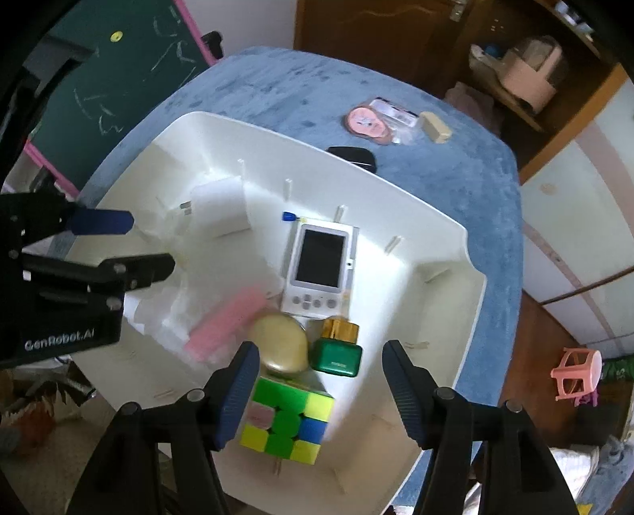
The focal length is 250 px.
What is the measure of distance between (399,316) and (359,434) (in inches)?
4.68

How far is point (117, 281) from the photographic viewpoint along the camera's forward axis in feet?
0.29

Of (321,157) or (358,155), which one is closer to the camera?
(321,157)

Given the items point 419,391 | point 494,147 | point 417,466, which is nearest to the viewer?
point 419,391

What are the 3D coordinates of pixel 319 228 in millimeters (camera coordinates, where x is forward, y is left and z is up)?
(222, -2, 26)

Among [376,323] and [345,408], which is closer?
[345,408]

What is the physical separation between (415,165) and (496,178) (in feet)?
0.55

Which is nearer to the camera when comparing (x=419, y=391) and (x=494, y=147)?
(x=419, y=391)

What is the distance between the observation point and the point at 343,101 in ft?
1.13

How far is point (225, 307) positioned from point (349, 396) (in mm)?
134

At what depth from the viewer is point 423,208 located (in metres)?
0.17

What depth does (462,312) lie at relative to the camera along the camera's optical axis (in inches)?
6.27

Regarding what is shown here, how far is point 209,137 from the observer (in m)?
0.22

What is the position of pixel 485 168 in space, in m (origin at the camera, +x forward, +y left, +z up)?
(0.328, -0.281, 0.159)

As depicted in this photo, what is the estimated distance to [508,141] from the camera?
0.66 metres

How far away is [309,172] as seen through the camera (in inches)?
8.11

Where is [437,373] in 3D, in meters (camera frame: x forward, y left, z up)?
(0.148, -0.086, -0.081)

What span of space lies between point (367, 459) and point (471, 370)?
5.78 inches

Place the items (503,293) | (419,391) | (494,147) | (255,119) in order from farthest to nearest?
(494,147) → (255,119) → (503,293) → (419,391)

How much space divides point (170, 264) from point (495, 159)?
0.50m

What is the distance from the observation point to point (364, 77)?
1.278ft

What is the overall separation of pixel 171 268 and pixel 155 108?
0.40 metres

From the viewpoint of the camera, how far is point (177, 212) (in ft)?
0.80
